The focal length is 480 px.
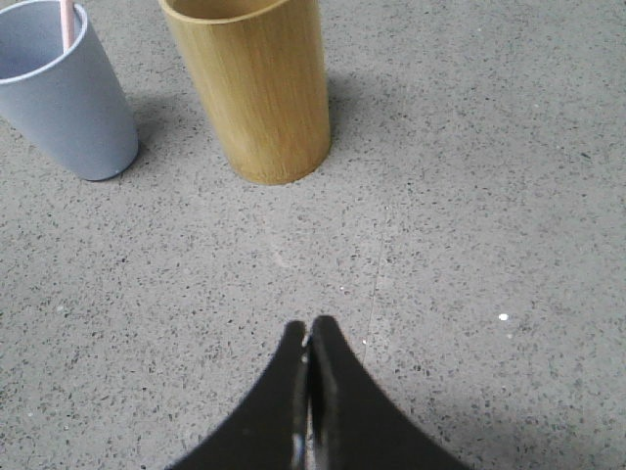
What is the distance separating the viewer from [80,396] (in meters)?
0.271

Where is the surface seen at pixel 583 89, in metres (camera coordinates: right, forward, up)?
(0.199, 0.353, 0.097)

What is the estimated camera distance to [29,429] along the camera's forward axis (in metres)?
0.264

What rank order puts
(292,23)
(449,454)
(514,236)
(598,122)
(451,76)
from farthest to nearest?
(451,76) → (598,122) → (514,236) → (292,23) → (449,454)

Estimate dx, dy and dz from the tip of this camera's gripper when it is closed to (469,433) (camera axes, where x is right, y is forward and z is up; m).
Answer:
(0.075, 0.123, -0.071)

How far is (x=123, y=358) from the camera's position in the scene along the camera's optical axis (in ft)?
0.918

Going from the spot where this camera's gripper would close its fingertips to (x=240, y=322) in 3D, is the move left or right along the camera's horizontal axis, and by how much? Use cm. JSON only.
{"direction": "left", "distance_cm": 4.4}

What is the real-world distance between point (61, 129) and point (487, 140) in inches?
11.02

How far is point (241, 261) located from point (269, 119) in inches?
3.57

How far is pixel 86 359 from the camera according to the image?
28.2 centimetres

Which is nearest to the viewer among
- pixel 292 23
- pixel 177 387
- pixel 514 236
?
pixel 292 23

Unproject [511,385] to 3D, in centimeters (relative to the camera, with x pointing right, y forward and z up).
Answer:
(10.3, 24.9, -8.3)

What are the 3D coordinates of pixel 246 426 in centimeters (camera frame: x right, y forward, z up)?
(-0.9, 7.0, -2.9)

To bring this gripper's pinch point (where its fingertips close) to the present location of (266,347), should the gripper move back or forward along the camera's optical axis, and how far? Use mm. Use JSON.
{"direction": "forward", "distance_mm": 158}

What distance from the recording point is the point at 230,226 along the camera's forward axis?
32.1 cm

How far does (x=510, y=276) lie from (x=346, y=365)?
220 millimetres

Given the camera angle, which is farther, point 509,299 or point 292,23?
point 509,299

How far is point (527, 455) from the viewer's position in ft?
0.759

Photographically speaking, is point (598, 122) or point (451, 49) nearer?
point (598, 122)

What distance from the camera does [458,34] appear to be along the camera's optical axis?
0.401 m

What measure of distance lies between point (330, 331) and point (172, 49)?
1.290ft

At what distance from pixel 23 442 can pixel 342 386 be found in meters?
0.255

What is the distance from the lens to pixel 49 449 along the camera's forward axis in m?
0.257

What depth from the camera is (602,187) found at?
0.306 m

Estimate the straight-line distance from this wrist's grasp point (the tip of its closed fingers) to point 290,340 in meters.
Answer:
0.020

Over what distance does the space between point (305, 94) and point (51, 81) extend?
0.465ft

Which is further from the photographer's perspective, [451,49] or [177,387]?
[451,49]
